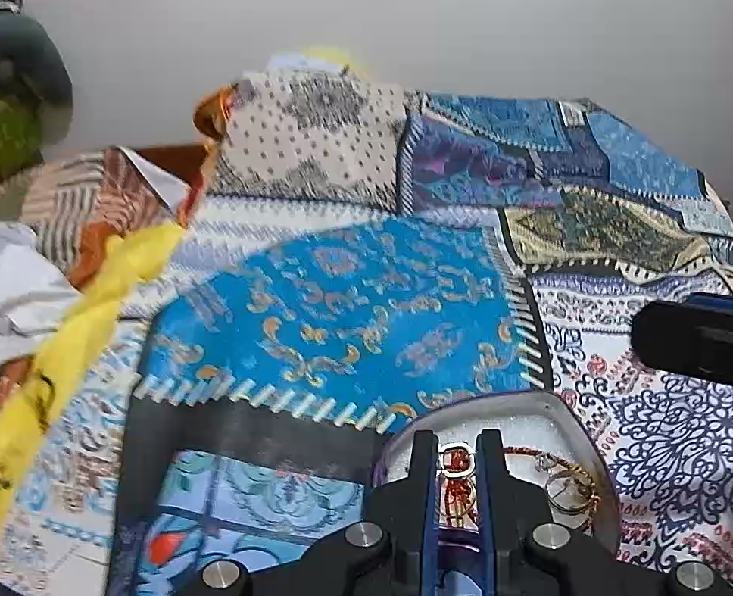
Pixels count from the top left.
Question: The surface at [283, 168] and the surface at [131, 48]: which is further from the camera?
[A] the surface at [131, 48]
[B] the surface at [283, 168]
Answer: A

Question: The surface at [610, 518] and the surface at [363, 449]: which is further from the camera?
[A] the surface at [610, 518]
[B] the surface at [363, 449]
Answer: B

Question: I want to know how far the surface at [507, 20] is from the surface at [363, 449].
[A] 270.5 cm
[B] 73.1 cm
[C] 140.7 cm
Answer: C

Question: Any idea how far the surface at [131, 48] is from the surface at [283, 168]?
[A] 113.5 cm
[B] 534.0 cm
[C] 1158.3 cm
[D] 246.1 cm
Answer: A

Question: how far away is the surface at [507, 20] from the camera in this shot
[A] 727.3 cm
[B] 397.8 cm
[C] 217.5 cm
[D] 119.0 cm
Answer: D

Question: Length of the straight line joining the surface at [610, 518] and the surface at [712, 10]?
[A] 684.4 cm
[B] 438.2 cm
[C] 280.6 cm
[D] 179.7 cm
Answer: D

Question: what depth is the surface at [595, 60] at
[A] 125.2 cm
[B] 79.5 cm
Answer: A

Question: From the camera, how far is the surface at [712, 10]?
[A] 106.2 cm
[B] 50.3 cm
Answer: A

